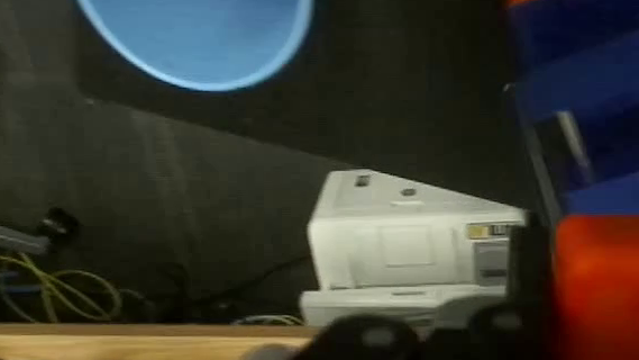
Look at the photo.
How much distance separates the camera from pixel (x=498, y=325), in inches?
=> 4.9 inches.
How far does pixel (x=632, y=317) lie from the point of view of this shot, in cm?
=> 12.9 centimetres.
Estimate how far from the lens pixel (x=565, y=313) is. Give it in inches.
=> 5.2 inches.
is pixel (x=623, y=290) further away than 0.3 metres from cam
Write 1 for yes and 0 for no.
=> 0
